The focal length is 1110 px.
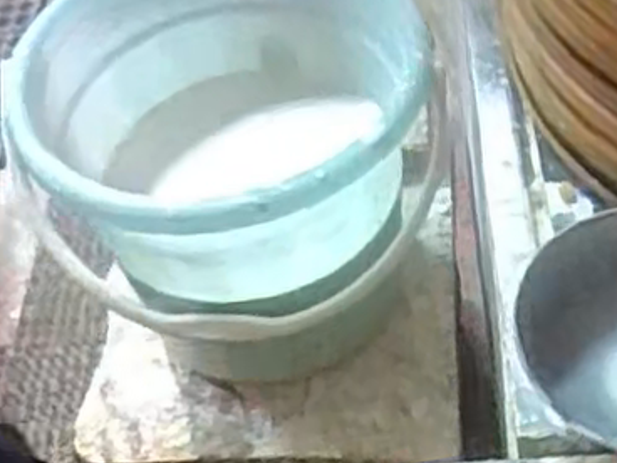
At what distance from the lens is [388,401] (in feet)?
3.407

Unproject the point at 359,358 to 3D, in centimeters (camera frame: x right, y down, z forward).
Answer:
(4.9, 12.1, 107.2)

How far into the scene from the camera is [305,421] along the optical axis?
1046 millimetres

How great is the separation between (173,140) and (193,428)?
27.2 centimetres

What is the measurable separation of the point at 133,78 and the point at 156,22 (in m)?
0.056

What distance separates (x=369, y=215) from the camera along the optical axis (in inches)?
36.02

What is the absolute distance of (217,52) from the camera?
3.509 ft

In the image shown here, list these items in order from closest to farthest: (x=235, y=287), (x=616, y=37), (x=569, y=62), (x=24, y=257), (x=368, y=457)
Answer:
1. (x=616, y=37)
2. (x=569, y=62)
3. (x=235, y=287)
4. (x=368, y=457)
5. (x=24, y=257)

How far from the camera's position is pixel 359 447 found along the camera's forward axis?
1.022m

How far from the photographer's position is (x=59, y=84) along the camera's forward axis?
102.9 centimetres

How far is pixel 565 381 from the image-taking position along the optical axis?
71.0cm

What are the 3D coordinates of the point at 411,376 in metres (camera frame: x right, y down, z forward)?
(0.097, 0.135, 1.044)

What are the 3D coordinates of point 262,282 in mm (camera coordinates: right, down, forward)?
(-37, 41, 916)

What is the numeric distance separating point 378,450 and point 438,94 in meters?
0.347

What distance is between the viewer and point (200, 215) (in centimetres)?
80.7

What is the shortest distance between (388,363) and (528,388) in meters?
0.368

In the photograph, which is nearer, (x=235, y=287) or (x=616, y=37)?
(x=616, y=37)

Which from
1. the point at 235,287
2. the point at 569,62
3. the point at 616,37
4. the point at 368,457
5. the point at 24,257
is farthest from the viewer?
the point at 24,257

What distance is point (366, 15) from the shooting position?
39.65 inches

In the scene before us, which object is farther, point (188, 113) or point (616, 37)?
point (188, 113)

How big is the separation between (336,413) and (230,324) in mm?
163

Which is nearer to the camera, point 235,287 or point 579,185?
point 579,185

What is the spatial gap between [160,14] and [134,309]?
275 millimetres
